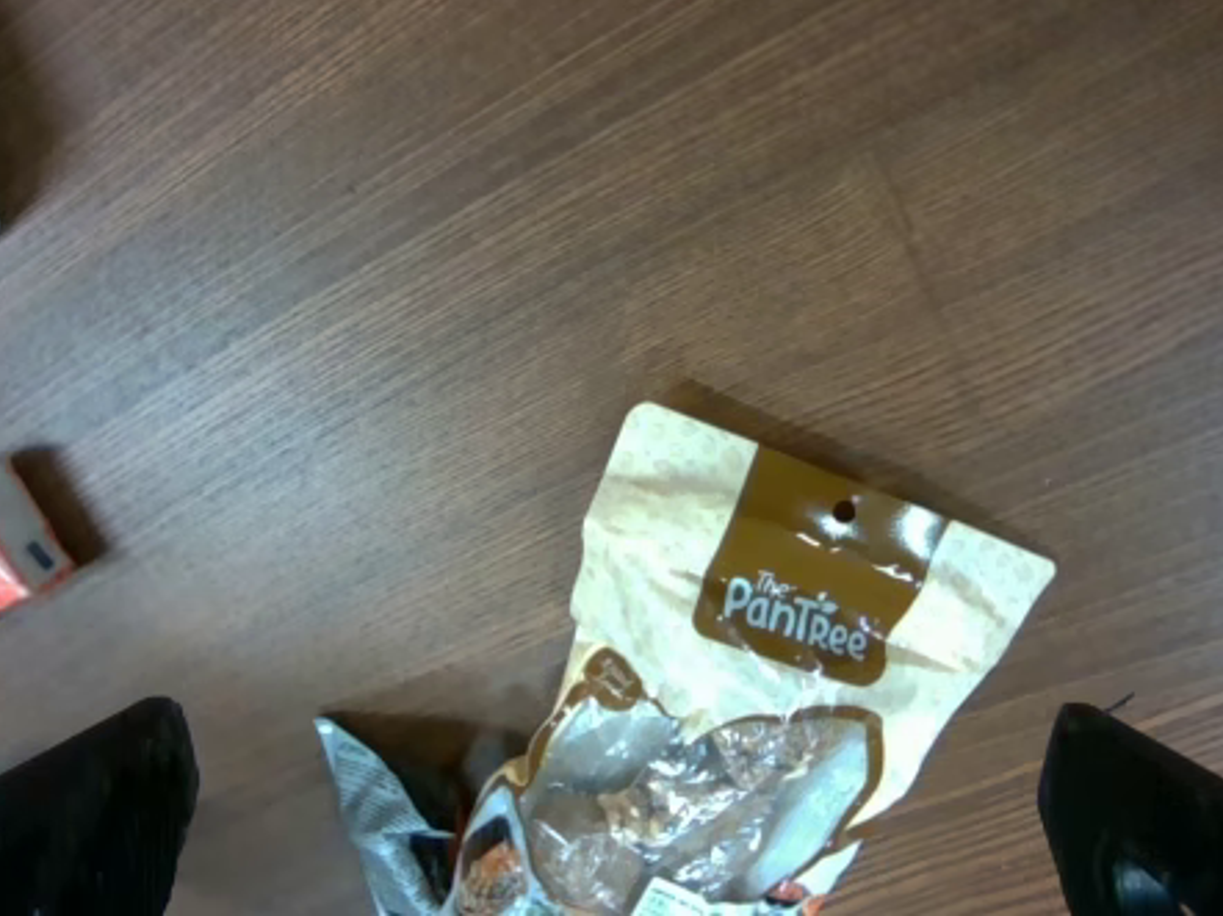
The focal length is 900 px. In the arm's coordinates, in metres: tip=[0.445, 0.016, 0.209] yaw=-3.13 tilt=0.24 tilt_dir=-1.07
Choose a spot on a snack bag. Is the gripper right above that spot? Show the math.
Snack bag: pixel (801, 612)
Going straight down, the gripper lands at: (693, 380)
Gap right in the image ≈ 0.038 m
Gap up in the image ≈ -0.071 m
Image right, in the arm's axes = (cos(yaw), sin(yaw)) = (cos(-3.13), sin(-3.13)) = (-1.000, -0.012)
Image up, in the arm's axes = (-sin(yaw), cos(yaw)) = (0.012, -1.000)
Move = gap right × image right + gap up × image up = 0.038 × (-1.000, -0.012) + (-0.071) × (0.012, -1.000) = (-0.039, 0.071) m
Goal = tip + move = (0.445, 0.016) + (-0.039, 0.071) = (0.406, 0.087) m
Length of the move = √((-0.039)² + 0.071²) = 0.081 m
Lined up (within 0.02 m)? 0.081 ≥ 0.02, so no
